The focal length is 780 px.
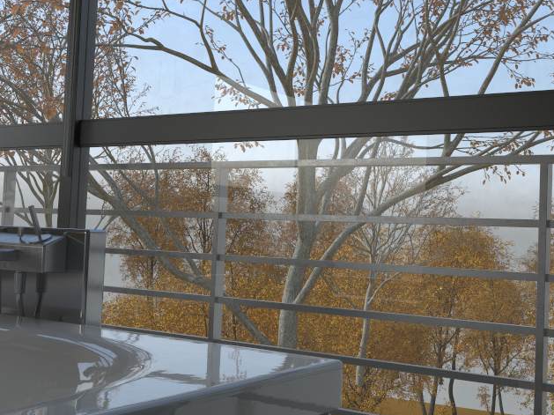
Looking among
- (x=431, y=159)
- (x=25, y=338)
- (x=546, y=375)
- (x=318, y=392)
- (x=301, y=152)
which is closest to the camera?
(x=318, y=392)

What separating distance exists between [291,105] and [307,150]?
5.69 ft

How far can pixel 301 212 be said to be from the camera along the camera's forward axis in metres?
14.3

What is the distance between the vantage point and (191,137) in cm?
242

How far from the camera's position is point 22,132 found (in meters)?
2.90

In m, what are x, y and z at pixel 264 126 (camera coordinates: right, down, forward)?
(-0.03, -0.23, 2.26)

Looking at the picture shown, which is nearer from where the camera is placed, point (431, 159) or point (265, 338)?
point (431, 159)

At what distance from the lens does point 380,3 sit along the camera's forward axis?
1600cm

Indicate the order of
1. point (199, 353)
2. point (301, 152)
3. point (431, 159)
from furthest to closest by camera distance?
point (301, 152)
point (431, 159)
point (199, 353)

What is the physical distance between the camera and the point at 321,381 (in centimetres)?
132

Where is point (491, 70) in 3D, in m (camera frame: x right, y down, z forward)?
(3.55, -2.28, 12.67)

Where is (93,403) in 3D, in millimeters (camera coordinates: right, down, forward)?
(-226, 243, 994)

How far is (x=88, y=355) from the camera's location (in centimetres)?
150

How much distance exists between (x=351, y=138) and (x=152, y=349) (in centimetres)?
231

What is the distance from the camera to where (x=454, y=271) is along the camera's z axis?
186 inches

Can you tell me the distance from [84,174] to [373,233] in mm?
36937

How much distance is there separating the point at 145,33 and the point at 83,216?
1879mm

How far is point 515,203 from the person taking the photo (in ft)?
10.7

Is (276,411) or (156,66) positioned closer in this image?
(276,411)

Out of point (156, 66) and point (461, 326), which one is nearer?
point (156, 66)

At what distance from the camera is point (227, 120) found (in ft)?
7.66

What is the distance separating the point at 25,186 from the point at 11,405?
316 cm

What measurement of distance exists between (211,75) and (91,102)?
2.22m
